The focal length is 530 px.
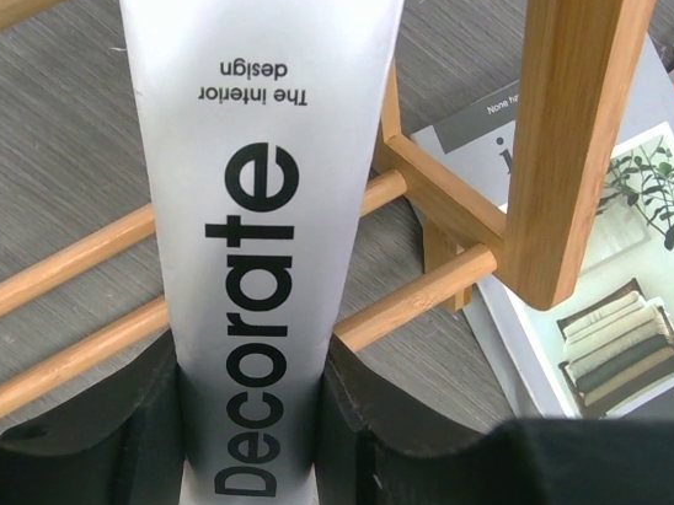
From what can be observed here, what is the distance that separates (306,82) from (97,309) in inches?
10.10

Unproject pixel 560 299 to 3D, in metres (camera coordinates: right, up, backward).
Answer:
(0.090, -0.019, -0.231)

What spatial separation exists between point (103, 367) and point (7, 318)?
0.062m

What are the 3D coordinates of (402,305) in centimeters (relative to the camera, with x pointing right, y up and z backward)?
(2.8, -2.4, -24.3)

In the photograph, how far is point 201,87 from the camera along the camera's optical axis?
0.081m

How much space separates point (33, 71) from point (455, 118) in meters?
0.243

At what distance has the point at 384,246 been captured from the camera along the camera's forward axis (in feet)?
1.108

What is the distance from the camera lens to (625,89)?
15.9 centimetres

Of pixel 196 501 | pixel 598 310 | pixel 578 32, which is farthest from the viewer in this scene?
pixel 598 310

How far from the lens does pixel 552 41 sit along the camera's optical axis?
16.0 centimetres

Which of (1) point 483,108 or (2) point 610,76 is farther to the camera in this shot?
(1) point 483,108

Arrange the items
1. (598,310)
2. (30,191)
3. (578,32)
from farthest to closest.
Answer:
(598,310) → (30,191) → (578,32)

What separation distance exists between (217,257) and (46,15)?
0.285 m

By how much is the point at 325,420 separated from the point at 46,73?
28.5 cm

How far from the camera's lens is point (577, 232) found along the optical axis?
0.201 metres

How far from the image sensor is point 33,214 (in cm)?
28.7

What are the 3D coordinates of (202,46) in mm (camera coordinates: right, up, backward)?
(-20, 31, -77)

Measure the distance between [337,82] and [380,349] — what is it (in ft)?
0.875

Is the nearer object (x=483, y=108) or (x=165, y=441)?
(x=165, y=441)

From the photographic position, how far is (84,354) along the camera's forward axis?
25.3 cm

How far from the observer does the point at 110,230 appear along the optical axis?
0.257 m

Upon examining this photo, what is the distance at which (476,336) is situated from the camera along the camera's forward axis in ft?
1.135

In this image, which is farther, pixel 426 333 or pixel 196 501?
pixel 426 333
